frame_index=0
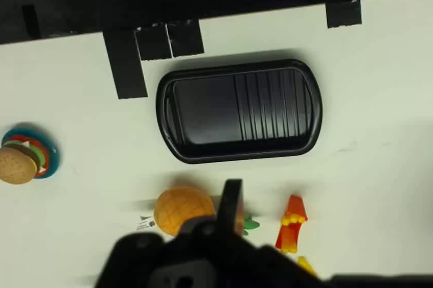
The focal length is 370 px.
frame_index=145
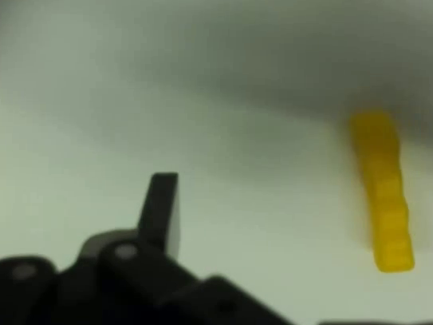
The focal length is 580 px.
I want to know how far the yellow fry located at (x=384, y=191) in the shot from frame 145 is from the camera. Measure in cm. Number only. 17.4
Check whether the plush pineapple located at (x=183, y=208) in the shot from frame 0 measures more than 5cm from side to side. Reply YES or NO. YES
